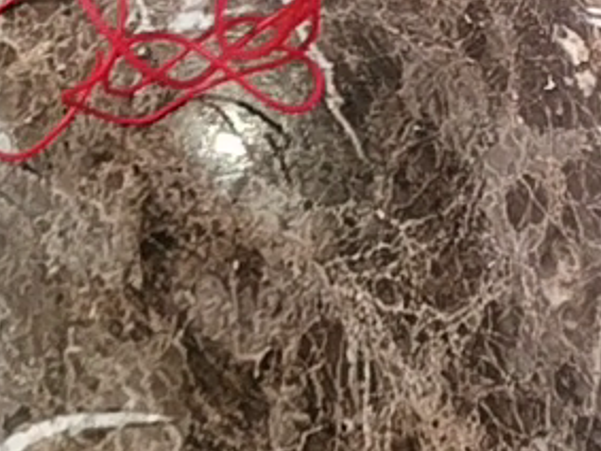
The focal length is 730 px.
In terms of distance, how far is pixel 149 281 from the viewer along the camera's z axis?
0.196 meters

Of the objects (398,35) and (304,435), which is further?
(398,35)

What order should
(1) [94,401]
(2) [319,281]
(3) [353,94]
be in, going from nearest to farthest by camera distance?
(1) [94,401] → (2) [319,281] → (3) [353,94]

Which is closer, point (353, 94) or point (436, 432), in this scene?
point (436, 432)

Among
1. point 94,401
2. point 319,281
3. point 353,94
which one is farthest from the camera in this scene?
point 353,94

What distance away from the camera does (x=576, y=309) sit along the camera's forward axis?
0.217 m

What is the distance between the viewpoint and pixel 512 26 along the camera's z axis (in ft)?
0.817

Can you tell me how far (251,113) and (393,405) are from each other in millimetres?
94

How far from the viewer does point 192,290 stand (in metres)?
0.198

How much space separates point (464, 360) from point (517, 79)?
0.098 metres

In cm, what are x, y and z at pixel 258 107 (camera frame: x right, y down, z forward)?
(-1.2, -3.6, 22.0)

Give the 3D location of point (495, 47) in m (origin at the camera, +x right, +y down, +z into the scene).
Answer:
(0.069, -0.061, 0.244)

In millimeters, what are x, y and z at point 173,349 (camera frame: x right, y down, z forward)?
(-34, 33, 191)

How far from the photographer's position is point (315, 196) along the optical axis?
0.700 feet

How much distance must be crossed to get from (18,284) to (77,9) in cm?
9.3

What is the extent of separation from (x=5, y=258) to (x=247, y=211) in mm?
70

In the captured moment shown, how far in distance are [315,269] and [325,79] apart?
0.062 m

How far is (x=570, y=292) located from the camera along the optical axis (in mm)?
218

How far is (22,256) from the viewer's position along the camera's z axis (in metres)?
0.192

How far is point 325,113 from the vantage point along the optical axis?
0.223 metres

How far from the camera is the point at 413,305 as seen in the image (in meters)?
0.208

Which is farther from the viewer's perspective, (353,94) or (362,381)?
(353,94)

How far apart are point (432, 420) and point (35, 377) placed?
11.0 cm
